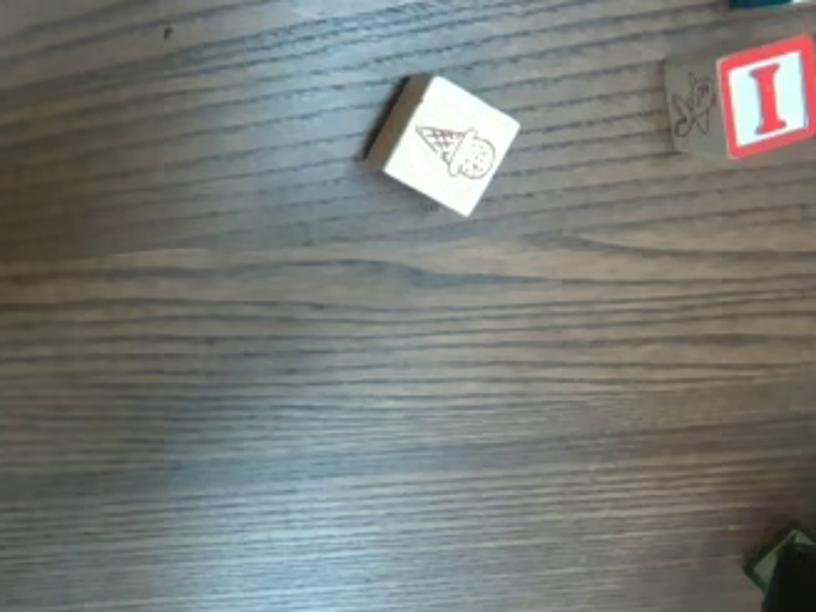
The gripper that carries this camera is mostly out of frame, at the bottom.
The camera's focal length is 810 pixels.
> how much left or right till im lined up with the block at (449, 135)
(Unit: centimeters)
Around 3.5 cm right.
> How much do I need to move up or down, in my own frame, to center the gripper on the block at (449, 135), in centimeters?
The block at (449, 135) is 1.5 cm up.
